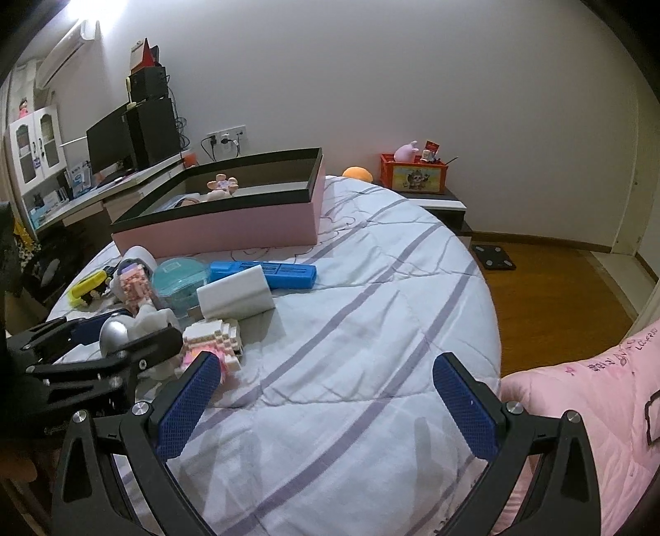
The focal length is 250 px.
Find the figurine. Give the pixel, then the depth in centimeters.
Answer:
(123, 330), 12.5 centimeters

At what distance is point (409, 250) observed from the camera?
9.01 inches

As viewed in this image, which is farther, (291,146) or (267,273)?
(291,146)

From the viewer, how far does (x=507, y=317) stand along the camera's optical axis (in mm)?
1000

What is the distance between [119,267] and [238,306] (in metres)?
0.136

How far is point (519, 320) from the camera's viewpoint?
0.970m

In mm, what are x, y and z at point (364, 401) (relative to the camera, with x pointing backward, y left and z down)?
(-124, -21, 63)

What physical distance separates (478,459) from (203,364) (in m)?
0.140

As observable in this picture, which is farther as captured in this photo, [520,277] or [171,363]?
[520,277]

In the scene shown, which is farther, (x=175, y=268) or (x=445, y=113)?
(x=445, y=113)

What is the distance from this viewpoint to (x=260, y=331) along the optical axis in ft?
0.560

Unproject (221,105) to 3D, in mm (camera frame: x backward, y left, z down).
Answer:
(-1073, 574, -983)

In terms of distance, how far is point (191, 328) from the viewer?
146 millimetres

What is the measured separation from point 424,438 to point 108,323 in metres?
0.207

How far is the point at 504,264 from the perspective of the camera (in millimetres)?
1282

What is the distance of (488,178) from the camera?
125.4cm

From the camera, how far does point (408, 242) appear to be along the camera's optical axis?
24.0 cm

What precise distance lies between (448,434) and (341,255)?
0.568ft
